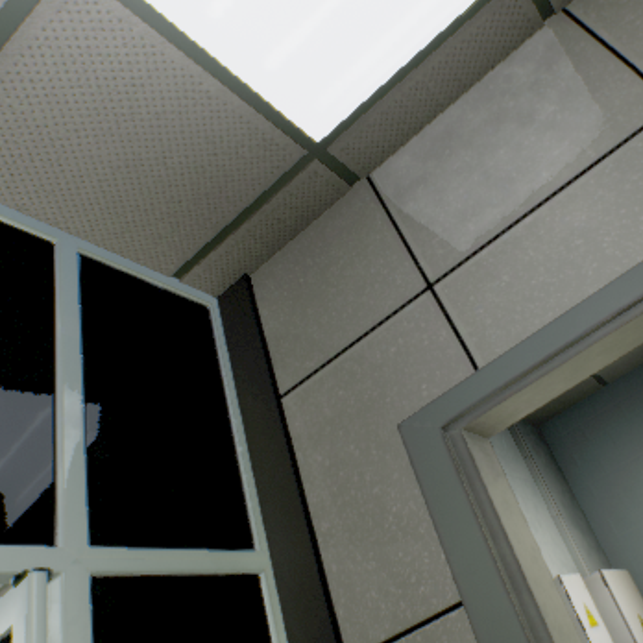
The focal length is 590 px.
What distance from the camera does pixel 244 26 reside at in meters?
1.97

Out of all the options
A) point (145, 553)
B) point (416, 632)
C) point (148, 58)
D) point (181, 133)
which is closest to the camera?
point (416, 632)

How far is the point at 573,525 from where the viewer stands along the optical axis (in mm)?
4501

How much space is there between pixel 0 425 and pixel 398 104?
5.64ft

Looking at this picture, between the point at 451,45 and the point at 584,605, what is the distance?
10.3 feet

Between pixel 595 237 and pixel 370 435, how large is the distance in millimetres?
1019

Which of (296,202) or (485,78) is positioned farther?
(296,202)

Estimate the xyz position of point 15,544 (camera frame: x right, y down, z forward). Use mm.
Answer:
(-756, 567, 1659)

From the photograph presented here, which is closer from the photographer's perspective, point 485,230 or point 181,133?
point 485,230

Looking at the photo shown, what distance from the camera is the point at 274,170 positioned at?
244 cm

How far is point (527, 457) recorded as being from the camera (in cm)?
451

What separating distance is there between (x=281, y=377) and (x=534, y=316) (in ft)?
3.65

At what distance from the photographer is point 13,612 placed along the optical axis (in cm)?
159

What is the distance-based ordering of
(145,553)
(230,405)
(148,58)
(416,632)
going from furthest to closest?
1. (230,405)
2. (148,58)
3. (145,553)
4. (416,632)

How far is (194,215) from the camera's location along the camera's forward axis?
2.53 m

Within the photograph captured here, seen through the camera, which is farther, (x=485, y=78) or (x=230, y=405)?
(x=230, y=405)

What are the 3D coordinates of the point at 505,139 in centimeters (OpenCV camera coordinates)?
(69, -68, 212)

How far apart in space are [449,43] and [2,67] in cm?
145

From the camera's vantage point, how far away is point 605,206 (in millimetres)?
1760

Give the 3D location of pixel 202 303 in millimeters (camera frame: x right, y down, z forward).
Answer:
(-524, -81, 2873)

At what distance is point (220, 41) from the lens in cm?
200

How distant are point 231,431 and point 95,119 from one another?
124 centimetres

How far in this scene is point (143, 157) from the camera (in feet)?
7.46
